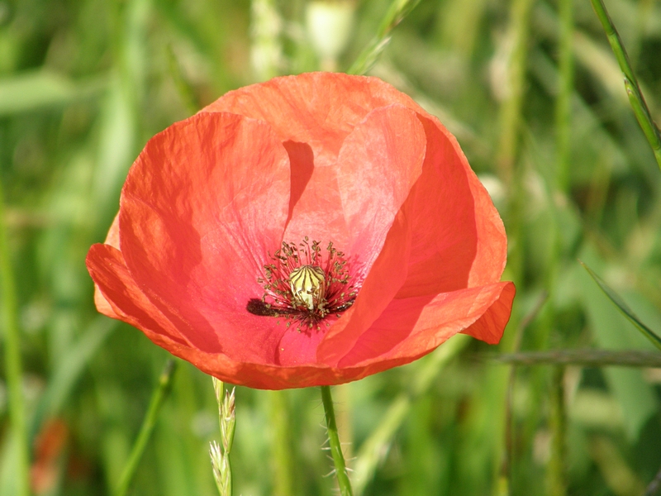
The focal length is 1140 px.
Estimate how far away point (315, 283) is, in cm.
19.9
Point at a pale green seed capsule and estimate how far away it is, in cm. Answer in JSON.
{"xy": [308, 286], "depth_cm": 19.8}
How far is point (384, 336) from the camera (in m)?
0.18
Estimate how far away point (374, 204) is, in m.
0.20
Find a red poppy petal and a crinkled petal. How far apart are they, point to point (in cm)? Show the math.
Red poppy petal: pixel (209, 227), depth ≈ 19.8 cm
Crinkled petal: pixel (363, 217), depth ≈ 20.5 cm
Gap in the image plane ≈ 2.7 cm
Depth gap = 20.5 − 19.8 = 0.7 cm
Straight-line distance = √(gap in the image plane² + depth gap²) = √(2.7² + 0.7²) = 2.8 cm
